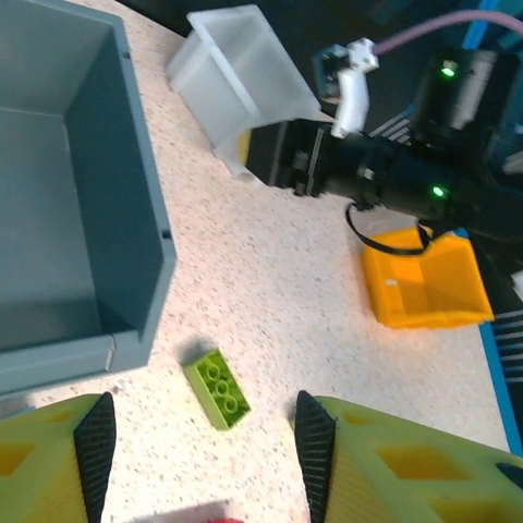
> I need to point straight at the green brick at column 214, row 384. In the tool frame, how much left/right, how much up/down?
7 mm to the right; 191 mm down
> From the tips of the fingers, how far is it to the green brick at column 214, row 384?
about 287 mm
